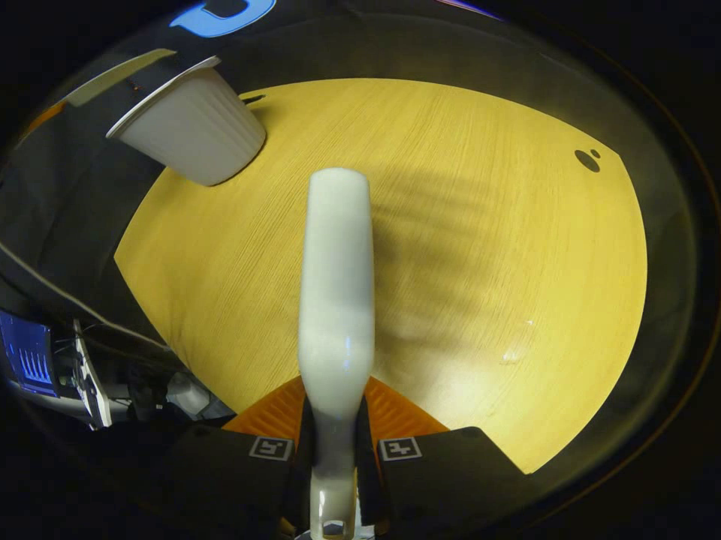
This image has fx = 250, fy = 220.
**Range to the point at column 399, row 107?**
Roughly 23.4 centimeters.

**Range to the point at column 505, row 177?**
Roughly 19.5 centimeters.

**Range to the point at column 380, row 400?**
Roughly 10.2 centimeters.

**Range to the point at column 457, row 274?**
Roughly 18.7 centimeters.

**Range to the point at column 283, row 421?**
Roughly 7.9 centimeters.

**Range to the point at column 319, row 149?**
Roughly 23.9 centimeters.

